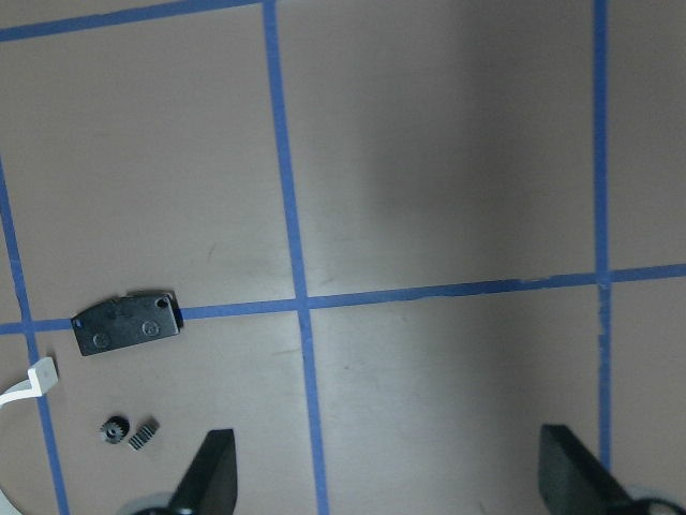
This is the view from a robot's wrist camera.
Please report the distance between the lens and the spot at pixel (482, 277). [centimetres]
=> 39.9 cm
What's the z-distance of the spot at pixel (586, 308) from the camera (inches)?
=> 15.7 in
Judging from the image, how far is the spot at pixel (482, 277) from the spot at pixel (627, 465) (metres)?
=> 0.204 m
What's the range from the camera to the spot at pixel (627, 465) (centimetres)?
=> 41.7 cm
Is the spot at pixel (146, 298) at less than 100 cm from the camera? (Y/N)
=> Y
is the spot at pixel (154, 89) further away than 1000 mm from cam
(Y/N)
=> N
